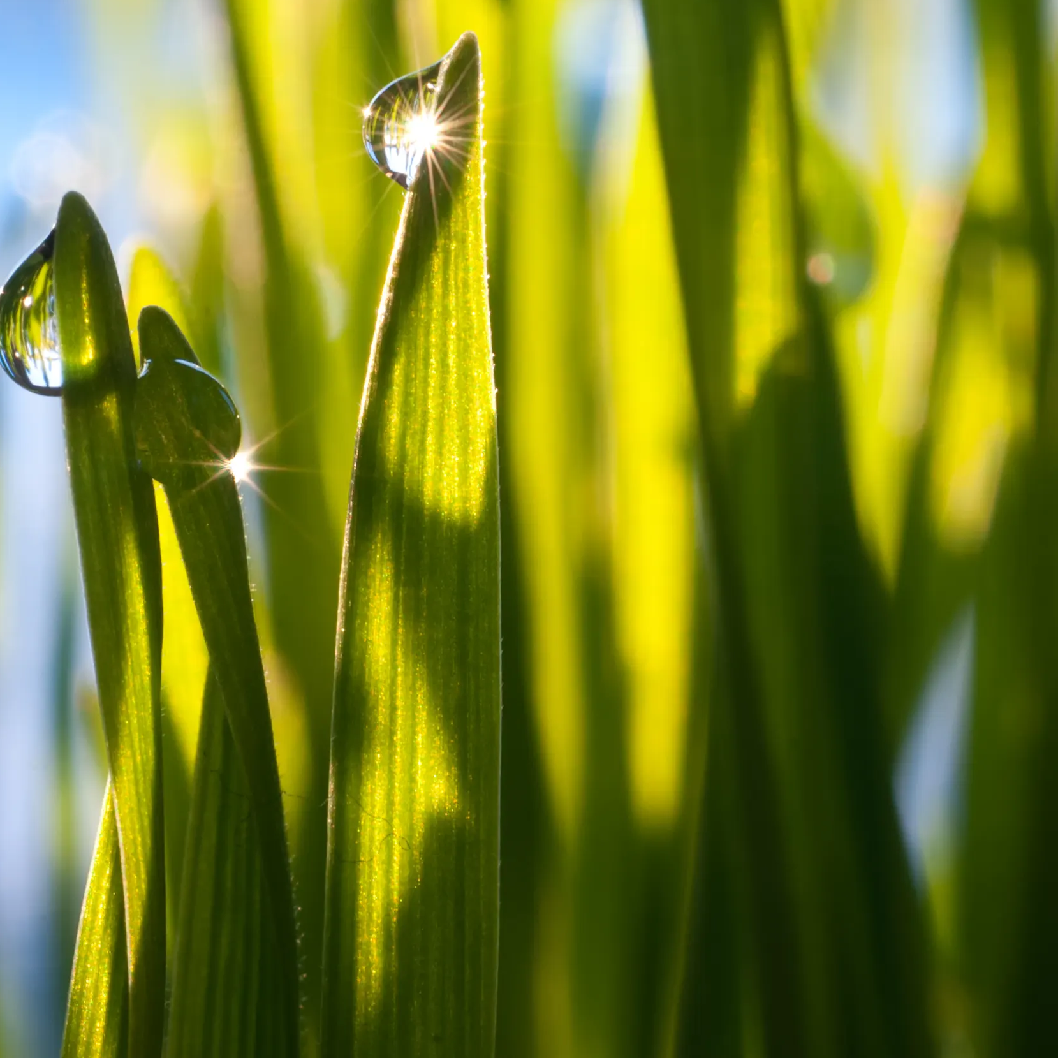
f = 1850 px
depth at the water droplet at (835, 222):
5.0 cm
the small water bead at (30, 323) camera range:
3.4 cm
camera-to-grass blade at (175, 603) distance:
3.8 cm
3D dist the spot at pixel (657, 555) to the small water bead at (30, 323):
1.7 cm
